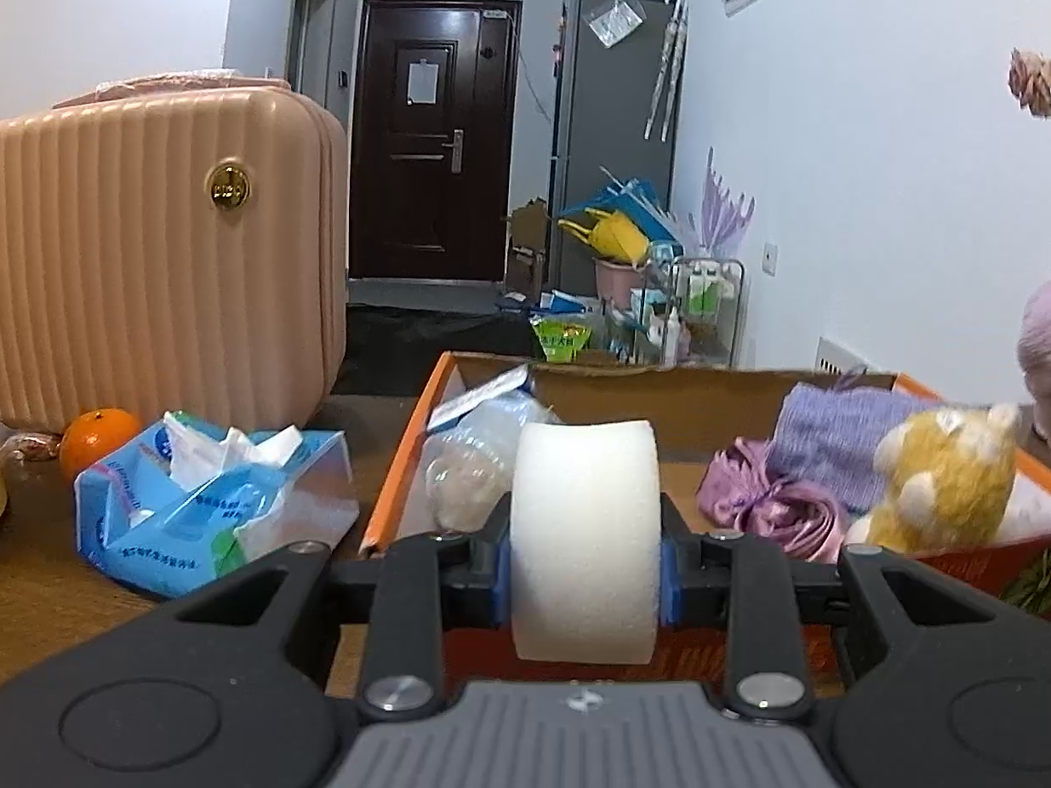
When the blue tissue pack at (x=208, y=499) and the yellow plush toy at (x=945, y=477) are slid together sideways, which edge of the blue tissue pack at (x=208, y=499) makes contact, left or right? Answer: right
Were both items moved onto the same ray from the camera without changing their distances, which would be the occluder, the pink satin pouch at (x=766, y=503) or the yellow plush toy at (x=945, y=477)? Answer: the yellow plush toy
Counting pixel columns from the left edge, does the purple knit cloth at (x=838, y=439) come after the middle column? Answer: yes
For a person facing the camera, which one is on their right, the yellow plush toy at (x=945, y=477) or the blue tissue pack at (x=208, y=499)? Answer: the blue tissue pack
